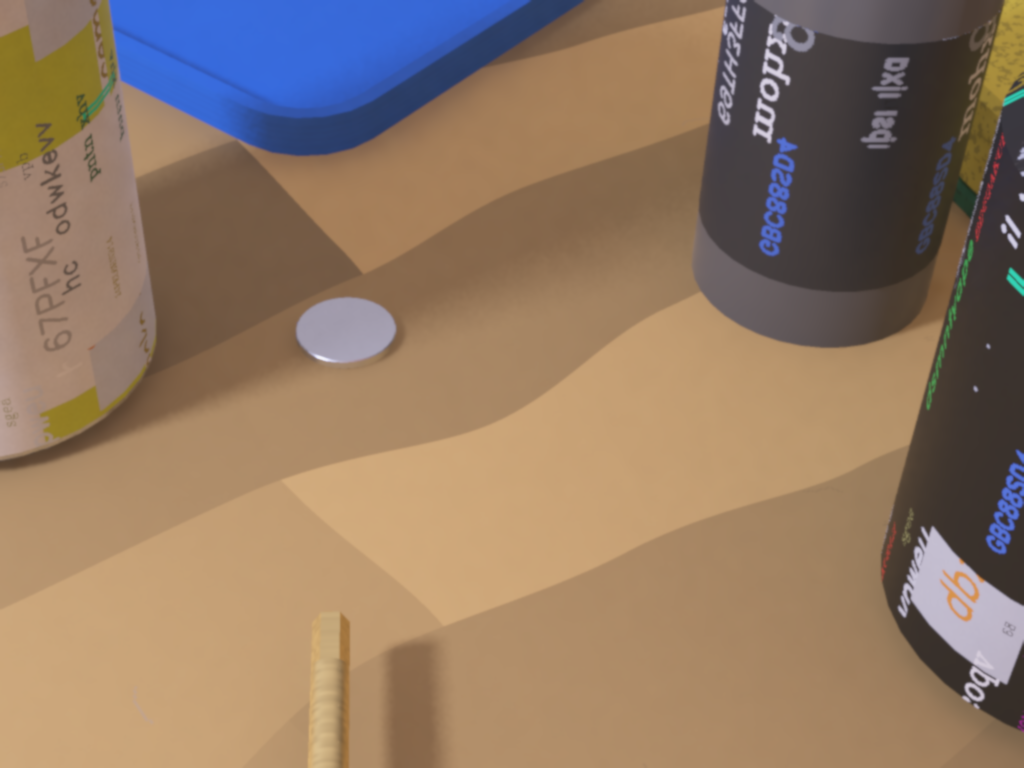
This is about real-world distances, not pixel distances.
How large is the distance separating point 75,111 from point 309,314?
81mm

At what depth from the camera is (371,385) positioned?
32.7cm

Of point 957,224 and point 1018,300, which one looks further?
point 957,224

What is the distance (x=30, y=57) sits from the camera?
0.258 metres

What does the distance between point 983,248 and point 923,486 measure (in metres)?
0.045

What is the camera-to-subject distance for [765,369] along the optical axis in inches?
13.16

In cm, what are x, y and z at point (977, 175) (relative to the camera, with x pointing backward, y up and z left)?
(-36.7, 4.7, -10.4)

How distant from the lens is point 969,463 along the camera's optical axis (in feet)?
0.803

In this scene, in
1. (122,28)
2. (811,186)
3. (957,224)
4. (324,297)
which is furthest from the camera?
(122,28)

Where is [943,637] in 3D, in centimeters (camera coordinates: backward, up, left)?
(-26.5, -4.1, -7.0)

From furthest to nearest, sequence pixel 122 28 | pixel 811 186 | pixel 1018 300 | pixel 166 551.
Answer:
1. pixel 122 28
2. pixel 811 186
3. pixel 166 551
4. pixel 1018 300

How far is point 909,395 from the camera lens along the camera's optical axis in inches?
12.99

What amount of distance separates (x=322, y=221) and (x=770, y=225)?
0.337ft

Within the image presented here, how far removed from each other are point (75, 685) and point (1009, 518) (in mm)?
151

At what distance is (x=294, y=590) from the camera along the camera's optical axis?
0.287m

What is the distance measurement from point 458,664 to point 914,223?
0.418 feet

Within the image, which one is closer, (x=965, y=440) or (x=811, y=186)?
(x=965, y=440)

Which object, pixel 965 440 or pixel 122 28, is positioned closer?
pixel 965 440

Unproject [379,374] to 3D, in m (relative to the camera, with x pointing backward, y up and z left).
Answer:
(-0.329, 0.002, 0.027)

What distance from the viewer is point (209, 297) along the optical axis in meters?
0.346

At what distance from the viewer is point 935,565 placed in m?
0.261

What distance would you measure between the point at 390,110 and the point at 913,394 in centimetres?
14.3

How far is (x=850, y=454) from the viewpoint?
31.7 centimetres
